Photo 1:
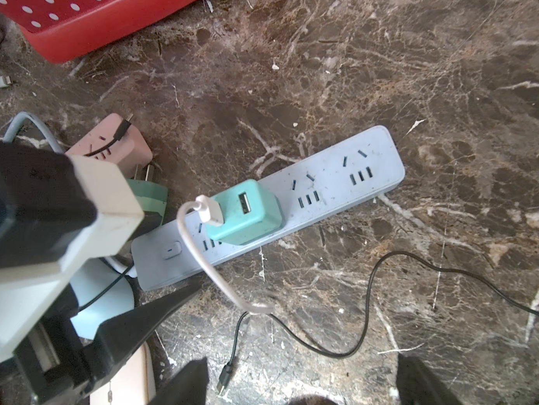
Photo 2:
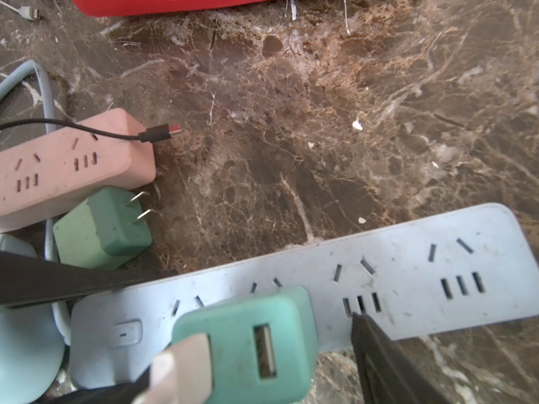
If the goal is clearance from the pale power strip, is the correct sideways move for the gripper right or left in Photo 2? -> right
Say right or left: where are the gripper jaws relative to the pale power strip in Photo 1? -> left
